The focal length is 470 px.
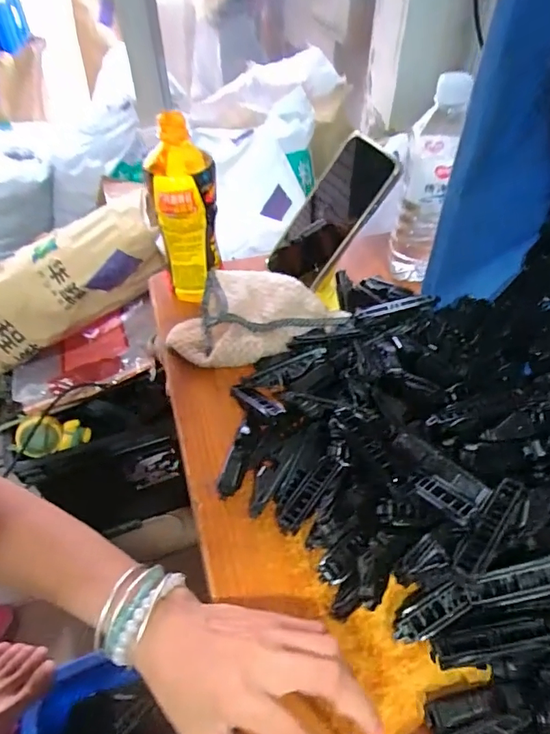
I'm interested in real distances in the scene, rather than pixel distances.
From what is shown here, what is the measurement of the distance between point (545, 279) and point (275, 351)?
302 millimetres

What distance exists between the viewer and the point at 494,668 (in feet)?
0.942

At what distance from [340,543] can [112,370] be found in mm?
551

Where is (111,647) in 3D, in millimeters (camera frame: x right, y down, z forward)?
(-100, 172, 287)

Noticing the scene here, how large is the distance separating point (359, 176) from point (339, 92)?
591 millimetres

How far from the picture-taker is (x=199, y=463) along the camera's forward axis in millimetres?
404

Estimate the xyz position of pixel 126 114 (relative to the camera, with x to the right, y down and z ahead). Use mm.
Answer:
(-361, -615, 1142)

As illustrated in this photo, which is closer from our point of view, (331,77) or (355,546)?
(355,546)

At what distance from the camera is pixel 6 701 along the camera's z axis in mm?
456

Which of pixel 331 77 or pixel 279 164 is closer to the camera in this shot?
pixel 279 164

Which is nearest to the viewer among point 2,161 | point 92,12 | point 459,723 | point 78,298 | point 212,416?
point 459,723

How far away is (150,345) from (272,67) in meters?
1.028

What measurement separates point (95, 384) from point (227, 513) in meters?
0.484

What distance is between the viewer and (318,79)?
4.194 feet

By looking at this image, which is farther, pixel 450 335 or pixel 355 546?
pixel 450 335

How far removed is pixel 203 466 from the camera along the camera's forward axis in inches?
15.73

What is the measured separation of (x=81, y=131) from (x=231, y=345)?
1084 mm

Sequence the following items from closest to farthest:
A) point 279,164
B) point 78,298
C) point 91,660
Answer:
point 91,660
point 78,298
point 279,164

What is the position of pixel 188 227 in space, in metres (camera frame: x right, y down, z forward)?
(-0.088, -0.141, 0.476)

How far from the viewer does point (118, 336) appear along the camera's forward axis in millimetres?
929

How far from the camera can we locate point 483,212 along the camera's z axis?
0.489 metres

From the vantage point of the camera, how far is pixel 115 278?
0.741 meters

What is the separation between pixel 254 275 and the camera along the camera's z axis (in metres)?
0.508
